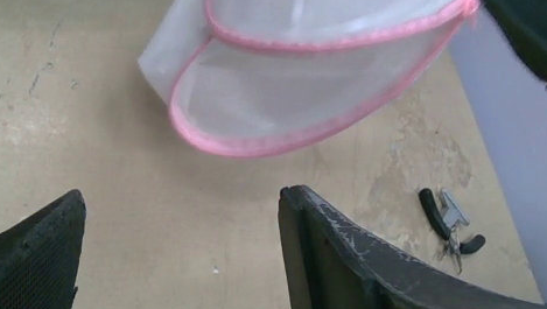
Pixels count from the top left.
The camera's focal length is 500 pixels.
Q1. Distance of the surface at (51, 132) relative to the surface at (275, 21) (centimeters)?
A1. 16.2

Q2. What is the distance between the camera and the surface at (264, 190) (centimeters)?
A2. 42.5

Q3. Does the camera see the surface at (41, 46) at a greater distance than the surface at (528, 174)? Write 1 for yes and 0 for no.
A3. 0

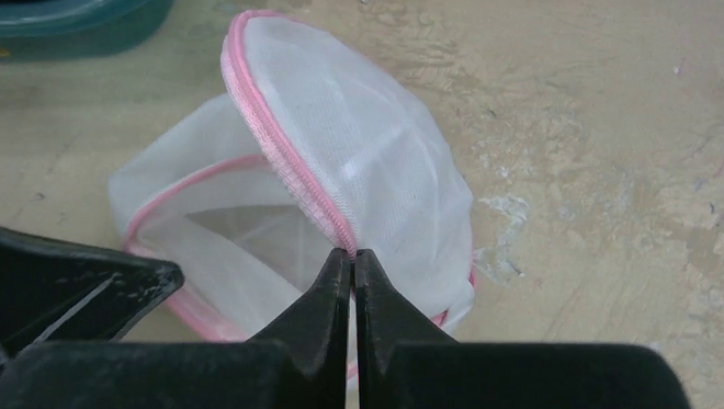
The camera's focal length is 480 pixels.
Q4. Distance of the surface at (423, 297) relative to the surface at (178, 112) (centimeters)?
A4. 20.9

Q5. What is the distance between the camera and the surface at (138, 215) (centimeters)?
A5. 22.7

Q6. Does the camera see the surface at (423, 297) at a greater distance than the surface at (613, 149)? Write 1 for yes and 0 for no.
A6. 0

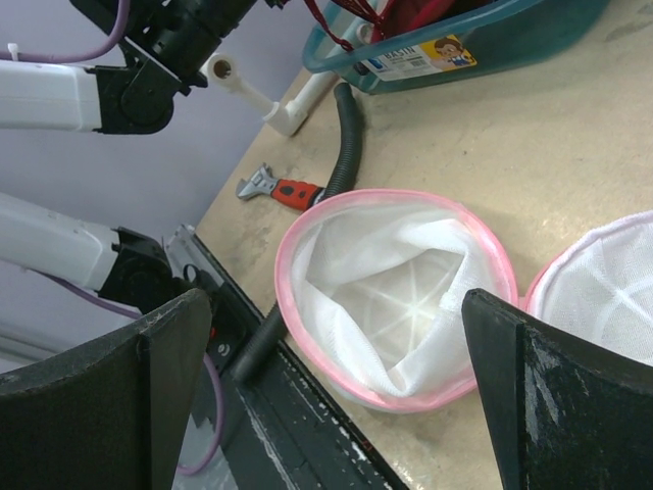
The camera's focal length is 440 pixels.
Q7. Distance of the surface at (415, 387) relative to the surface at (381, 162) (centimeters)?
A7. 29.4

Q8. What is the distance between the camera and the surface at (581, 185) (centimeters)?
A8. 30.1

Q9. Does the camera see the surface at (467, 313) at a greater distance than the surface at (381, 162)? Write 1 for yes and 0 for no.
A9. 0

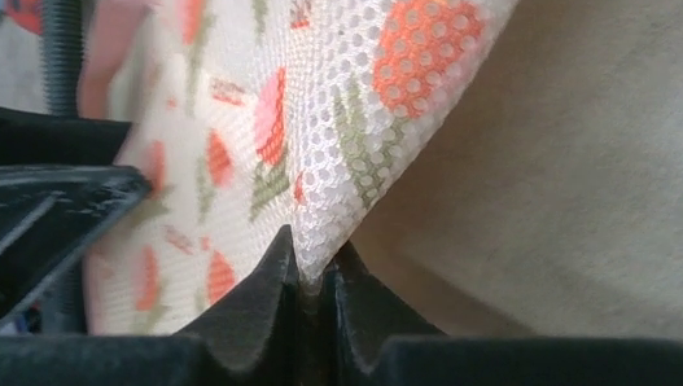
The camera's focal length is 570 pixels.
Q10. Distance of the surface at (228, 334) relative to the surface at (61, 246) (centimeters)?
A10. 17.2

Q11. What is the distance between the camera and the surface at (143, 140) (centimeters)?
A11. 24.4

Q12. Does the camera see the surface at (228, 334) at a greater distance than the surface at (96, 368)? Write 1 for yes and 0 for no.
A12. 1

